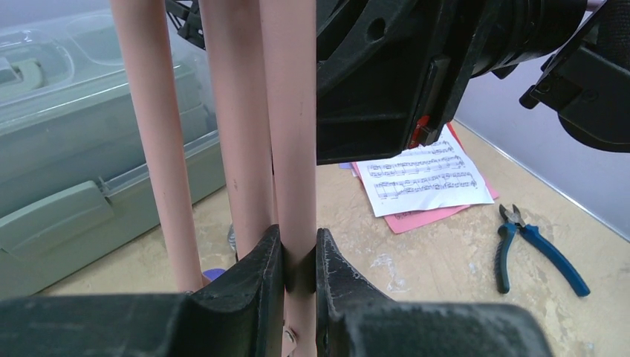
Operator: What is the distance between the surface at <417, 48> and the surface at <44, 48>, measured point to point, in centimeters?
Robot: 40.0 cm.
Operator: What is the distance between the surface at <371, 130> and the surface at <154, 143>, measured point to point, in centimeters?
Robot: 10.3 cm.
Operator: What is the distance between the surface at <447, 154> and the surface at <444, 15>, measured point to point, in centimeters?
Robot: 48.6 cm.
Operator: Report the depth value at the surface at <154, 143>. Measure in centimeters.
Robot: 11.3 cm.
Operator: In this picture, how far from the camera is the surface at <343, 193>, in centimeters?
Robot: 51.2 cm.
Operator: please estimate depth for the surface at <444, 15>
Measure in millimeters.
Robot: 130 mm.
